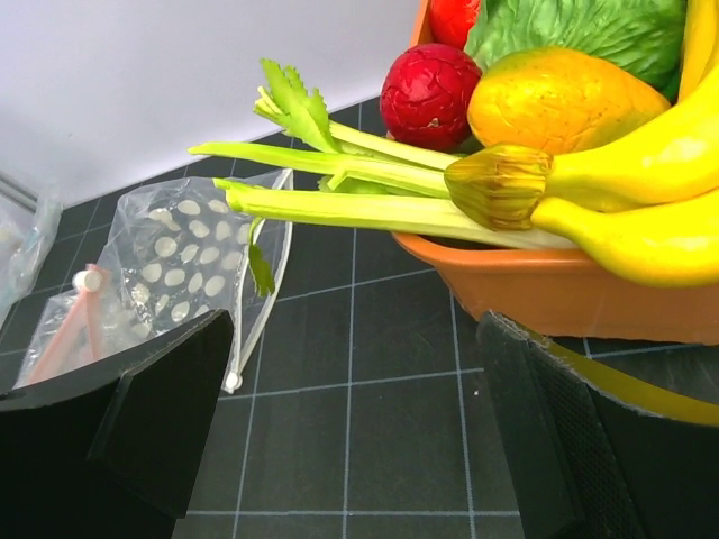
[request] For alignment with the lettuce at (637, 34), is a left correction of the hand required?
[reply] no
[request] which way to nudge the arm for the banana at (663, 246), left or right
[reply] right
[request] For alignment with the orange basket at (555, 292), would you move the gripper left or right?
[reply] right
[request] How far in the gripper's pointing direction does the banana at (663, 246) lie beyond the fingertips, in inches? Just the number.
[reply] 1.2
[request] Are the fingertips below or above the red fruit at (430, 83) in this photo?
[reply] below
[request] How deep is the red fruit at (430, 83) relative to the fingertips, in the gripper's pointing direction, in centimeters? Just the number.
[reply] 16.7
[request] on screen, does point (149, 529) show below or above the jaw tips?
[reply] below
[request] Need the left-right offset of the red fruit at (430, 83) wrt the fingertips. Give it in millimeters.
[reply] 43 right
